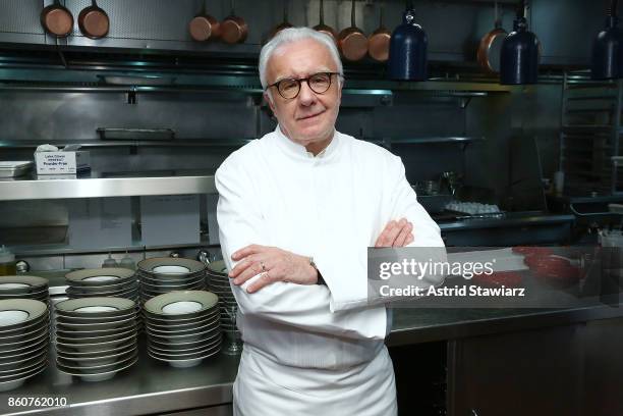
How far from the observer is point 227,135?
4.65 metres

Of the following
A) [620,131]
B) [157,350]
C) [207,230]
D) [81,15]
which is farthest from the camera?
[620,131]

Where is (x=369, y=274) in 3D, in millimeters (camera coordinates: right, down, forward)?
(150, 174, 1480)

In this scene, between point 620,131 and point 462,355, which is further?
point 620,131

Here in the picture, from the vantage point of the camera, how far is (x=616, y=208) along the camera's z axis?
8.01 ft

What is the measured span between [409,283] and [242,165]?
1.92 feet

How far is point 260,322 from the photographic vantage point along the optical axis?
154cm

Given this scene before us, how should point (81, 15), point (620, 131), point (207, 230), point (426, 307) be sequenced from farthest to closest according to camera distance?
point (620, 131)
point (207, 230)
point (81, 15)
point (426, 307)

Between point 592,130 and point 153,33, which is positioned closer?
point 153,33

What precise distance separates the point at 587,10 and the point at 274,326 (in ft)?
13.7

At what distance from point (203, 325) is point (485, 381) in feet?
3.35

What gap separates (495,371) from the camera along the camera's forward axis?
79.3 inches

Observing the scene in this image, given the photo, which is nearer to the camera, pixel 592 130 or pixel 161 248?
pixel 161 248

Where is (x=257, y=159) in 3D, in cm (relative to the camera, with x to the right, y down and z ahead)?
(-16, -14, 169)

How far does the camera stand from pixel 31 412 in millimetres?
1499

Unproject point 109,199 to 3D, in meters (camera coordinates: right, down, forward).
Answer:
(-1.03, -0.04, 2.88)

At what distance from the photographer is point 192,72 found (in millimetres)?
4250

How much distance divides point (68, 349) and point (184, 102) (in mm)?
3194

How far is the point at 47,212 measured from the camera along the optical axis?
14.2ft

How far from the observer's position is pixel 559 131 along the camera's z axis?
541 cm

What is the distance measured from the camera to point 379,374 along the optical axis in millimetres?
1631

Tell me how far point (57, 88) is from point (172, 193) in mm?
2618

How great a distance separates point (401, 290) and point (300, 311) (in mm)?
286
